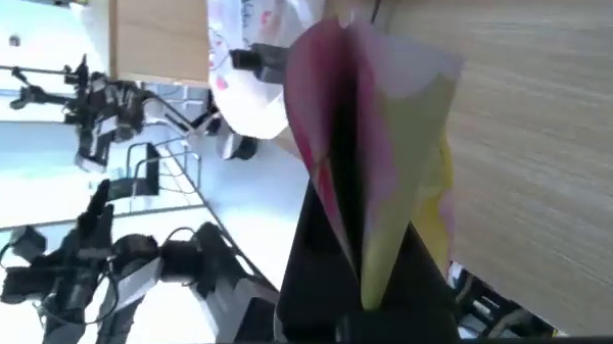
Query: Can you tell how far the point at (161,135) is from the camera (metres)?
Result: 3.897 metres
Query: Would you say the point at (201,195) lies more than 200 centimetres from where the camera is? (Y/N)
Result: Y
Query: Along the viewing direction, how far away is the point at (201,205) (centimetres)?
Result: 325.6 centimetres
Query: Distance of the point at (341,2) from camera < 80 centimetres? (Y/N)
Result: Y
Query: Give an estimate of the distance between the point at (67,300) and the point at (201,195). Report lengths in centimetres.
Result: 293.4 centimetres
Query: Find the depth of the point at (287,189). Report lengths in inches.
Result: 81.6 inches
